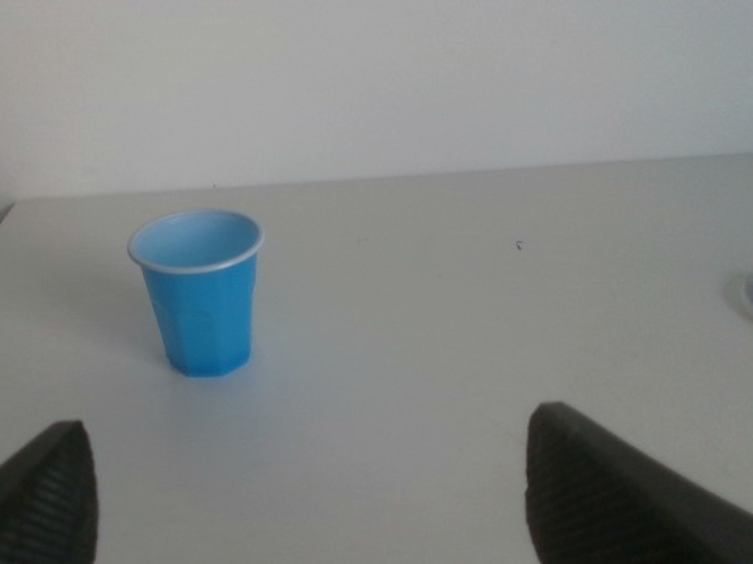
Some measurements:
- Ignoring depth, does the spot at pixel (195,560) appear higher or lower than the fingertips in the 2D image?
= lower
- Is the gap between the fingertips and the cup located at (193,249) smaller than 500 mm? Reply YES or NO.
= YES
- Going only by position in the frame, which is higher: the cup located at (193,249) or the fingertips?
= the cup located at (193,249)
